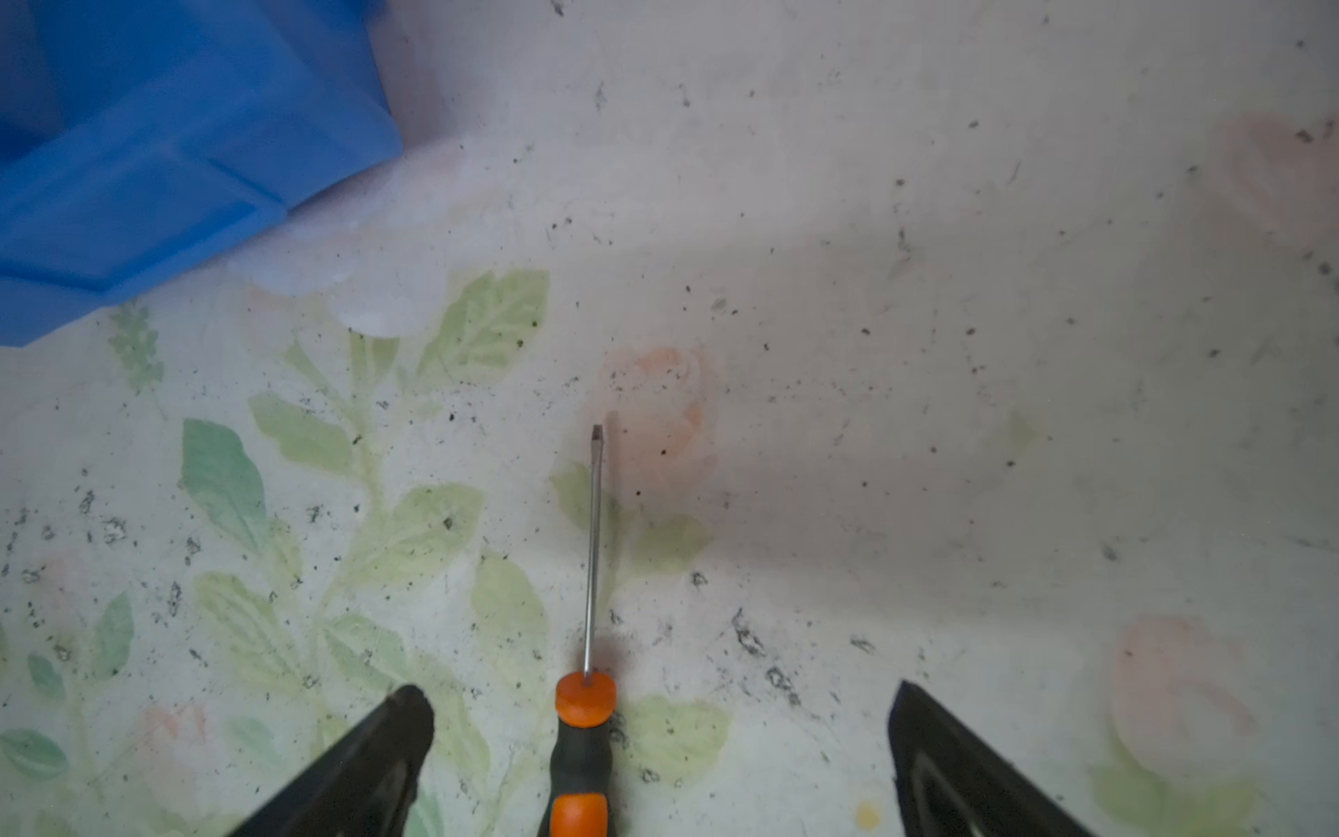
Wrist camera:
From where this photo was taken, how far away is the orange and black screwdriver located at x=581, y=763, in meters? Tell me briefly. About 0.139 m.
